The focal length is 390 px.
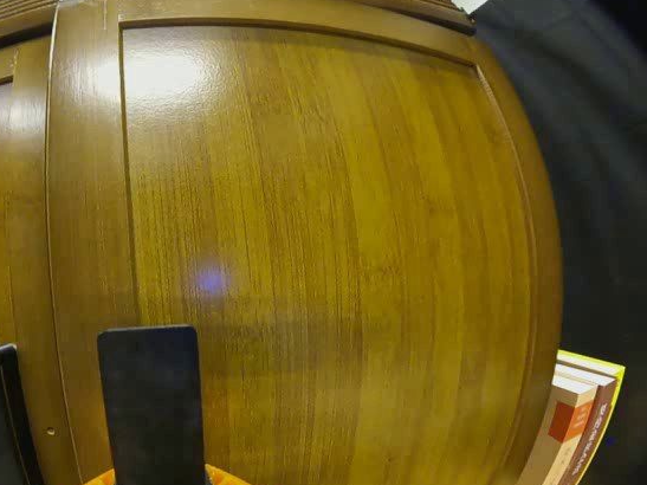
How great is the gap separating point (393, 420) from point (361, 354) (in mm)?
49

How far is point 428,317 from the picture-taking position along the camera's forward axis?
0.634ft

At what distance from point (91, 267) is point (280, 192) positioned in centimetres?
9.4

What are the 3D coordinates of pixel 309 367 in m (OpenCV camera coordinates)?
(-0.004, 0.064, 0.169)

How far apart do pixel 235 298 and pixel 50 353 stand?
0.098 meters

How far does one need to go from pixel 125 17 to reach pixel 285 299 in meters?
0.192

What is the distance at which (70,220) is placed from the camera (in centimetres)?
13.7

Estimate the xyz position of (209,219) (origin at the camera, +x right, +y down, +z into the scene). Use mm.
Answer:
(-49, -12, 162)

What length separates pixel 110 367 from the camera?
97mm

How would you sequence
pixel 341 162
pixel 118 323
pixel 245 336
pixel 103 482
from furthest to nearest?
pixel 341 162
pixel 245 336
pixel 118 323
pixel 103 482

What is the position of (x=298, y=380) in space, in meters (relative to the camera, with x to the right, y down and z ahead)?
(-0.008, 0.071, 0.167)

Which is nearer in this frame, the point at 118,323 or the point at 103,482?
the point at 103,482

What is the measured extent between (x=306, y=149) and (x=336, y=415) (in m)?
0.145

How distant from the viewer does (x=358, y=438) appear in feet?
0.577

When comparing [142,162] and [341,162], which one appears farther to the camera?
[341,162]

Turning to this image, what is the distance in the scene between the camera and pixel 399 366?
185mm

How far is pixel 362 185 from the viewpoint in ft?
0.616

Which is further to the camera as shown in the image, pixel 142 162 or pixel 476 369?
pixel 476 369

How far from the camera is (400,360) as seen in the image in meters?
0.186

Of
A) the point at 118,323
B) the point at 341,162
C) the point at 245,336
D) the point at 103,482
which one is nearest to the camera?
the point at 103,482

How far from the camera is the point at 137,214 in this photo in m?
0.152

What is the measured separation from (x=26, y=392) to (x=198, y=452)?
112mm

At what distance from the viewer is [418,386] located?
0.619ft
